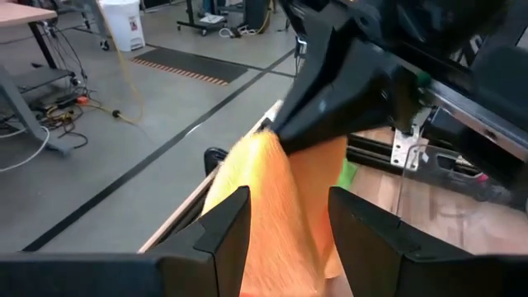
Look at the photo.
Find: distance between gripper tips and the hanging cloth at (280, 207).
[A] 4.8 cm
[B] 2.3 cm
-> B
